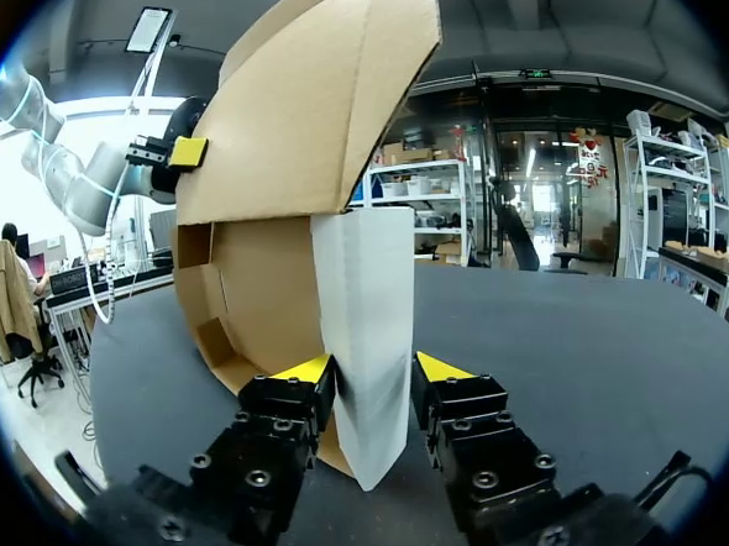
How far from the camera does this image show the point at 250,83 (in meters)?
0.117

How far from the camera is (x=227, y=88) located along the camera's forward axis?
141 mm

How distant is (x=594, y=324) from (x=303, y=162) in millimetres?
356

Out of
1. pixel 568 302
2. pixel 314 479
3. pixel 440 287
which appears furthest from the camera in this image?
pixel 440 287

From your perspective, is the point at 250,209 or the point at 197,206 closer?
the point at 250,209

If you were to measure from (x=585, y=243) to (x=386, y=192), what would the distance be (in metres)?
2.570

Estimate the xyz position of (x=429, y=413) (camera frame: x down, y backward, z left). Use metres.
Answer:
(0.049, -0.080, -0.022)

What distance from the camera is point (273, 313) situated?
0.174 metres

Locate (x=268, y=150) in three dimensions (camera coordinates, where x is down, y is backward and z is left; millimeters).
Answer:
(-50, -94, 40)

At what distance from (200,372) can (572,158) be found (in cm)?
347.7

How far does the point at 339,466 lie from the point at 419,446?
0.160 ft

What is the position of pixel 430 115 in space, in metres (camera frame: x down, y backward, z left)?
(-2.607, -3.640, -1.072)

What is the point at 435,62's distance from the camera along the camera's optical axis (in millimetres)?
2180

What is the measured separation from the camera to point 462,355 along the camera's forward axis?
22.7cm

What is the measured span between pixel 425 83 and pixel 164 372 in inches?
139.71

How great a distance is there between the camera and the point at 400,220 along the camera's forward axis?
0.276 feet

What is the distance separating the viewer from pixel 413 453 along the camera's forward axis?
123mm

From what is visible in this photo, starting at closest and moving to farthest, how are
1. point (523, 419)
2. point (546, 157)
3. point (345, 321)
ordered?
point (345, 321) < point (523, 419) < point (546, 157)

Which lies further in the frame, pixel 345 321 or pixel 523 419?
pixel 523 419

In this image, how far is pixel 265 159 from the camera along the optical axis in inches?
3.73

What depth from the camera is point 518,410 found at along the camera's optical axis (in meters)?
0.139

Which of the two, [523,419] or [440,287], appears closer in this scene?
[523,419]

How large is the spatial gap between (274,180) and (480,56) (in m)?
3.197
